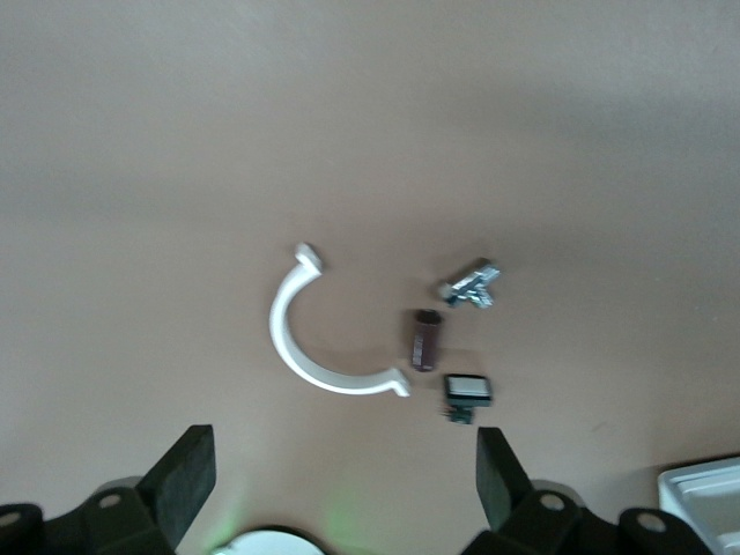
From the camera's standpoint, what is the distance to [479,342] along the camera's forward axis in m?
0.483

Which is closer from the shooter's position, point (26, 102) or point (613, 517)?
point (26, 102)

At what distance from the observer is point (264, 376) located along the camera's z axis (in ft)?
1.680

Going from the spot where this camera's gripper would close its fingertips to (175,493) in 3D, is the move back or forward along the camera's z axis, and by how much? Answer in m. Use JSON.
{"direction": "back", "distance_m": 0.040}

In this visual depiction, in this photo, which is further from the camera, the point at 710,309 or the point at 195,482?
the point at 710,309

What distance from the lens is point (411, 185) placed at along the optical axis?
409 millimetres

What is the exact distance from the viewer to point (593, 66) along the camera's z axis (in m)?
0.360

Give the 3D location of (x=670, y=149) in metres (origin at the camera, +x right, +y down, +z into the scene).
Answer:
(0.259, -0.116, 0.388)

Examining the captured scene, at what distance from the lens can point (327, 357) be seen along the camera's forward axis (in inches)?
19.62

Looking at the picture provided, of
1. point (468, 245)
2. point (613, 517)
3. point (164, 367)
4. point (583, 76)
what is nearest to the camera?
point (583, 76)

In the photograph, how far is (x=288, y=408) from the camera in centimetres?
53.4

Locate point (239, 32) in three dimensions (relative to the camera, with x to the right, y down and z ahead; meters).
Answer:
(-0.107, -0.200, 0.357)

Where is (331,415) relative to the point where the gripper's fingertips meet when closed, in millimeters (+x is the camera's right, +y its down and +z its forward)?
(-40, 97, 372)

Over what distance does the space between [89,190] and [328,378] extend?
0.302 m

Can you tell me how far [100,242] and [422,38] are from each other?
358 millimetres

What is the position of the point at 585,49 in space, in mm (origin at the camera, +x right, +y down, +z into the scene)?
(169, -187, 355)

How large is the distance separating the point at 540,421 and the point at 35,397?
0.608 metres

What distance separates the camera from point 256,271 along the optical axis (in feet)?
1.484

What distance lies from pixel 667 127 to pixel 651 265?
0.131 metres

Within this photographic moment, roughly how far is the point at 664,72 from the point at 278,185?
0.338m

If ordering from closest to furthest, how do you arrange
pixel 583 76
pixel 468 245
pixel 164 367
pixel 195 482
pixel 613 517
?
pixel 195 482 → pixel 583 76 → pixel 468 245 → pixel 164 367 → pixel 613 517

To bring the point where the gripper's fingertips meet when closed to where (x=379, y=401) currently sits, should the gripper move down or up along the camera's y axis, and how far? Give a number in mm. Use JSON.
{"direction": "down", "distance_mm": 77}

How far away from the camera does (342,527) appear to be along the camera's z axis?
24.77 inches

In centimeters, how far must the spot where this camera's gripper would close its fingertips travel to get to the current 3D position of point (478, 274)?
29.7

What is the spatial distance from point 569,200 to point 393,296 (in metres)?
0.190

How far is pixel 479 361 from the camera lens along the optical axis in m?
0.494

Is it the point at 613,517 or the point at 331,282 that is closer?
the point at 331,282
